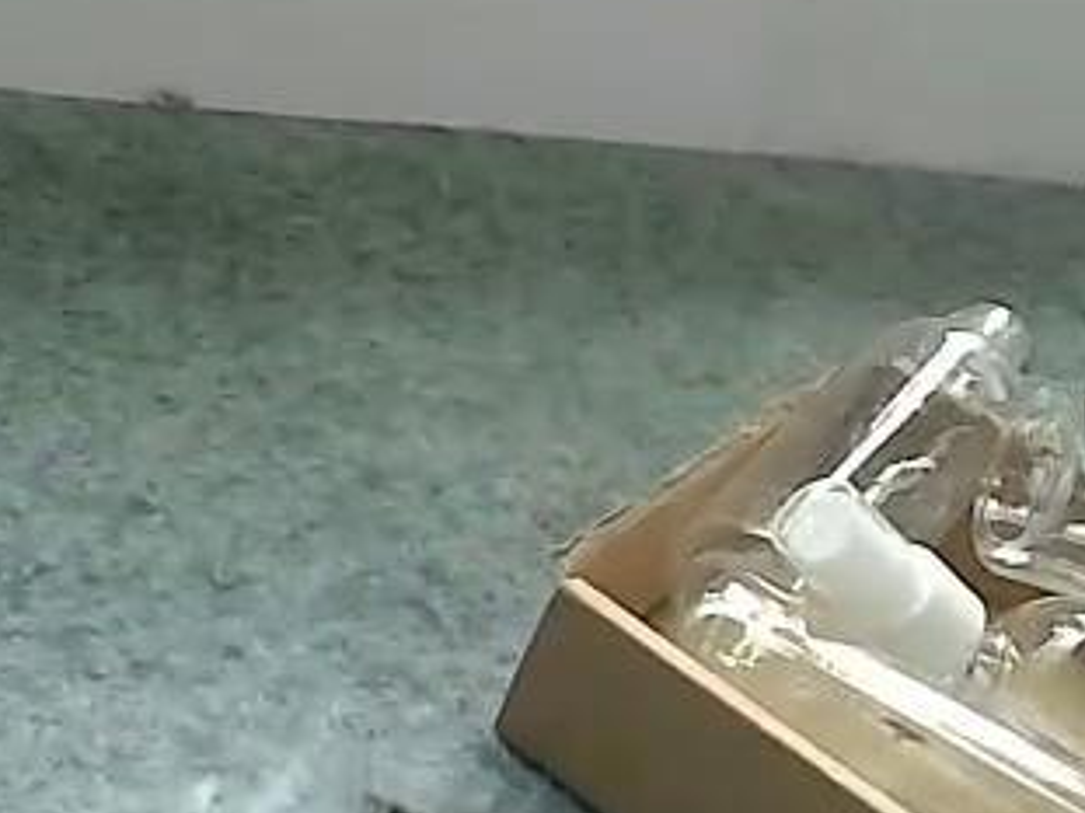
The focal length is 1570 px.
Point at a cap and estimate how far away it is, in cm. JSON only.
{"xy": [884, 584], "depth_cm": 29.0}
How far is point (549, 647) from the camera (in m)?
0.29
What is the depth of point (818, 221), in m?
0.54
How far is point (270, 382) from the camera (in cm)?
38.0
